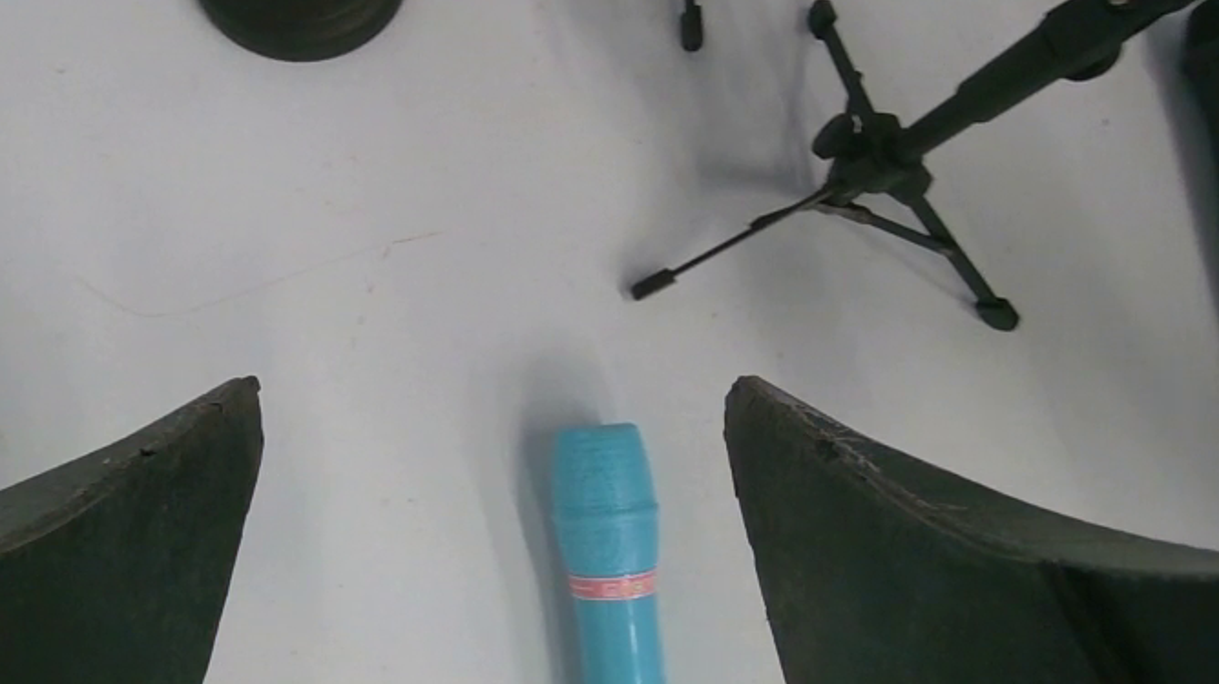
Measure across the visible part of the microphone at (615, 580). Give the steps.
True span: about 3.4 cm
Opposite edges: (570, 583), (653, 579)
Apparent span = sqrt((653 - 570)^2 + (583 - 579)^2) = 83 px
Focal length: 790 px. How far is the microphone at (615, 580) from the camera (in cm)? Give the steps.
Depth = focal length * true span / apparent span = 790 * 3.4 / 83 = 32.4 cm
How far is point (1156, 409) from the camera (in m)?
0.402
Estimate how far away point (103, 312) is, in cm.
35.4
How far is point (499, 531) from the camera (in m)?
0.352
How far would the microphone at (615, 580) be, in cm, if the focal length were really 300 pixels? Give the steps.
Depth = focal length * true span / apparent span = 300 * 3.4 / 83 = 12.3 cm
